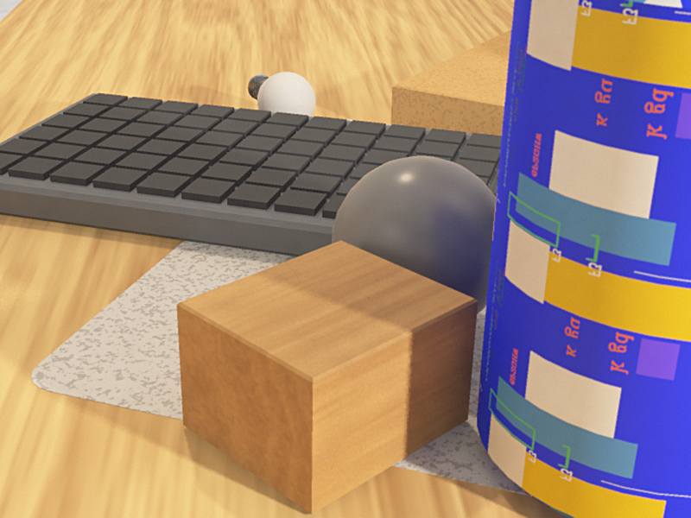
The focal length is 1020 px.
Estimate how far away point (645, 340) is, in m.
0.216
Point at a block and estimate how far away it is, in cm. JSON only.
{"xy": [326, 369], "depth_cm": 23.6}
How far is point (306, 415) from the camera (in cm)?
23.8
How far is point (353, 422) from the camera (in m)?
0.248
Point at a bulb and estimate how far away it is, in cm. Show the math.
Pixel: (282, 93)
Opposite edges: (280, 111), (284, 72)
Size in the image = sqrt((284 - 280)^2 + (111 - 72)^2) = 39 px
Physical size: about 2.0 cm
Distance from the camera = focal length * physical size / size in the image = 1020 * 2.0 / 39 = 52.3 cm
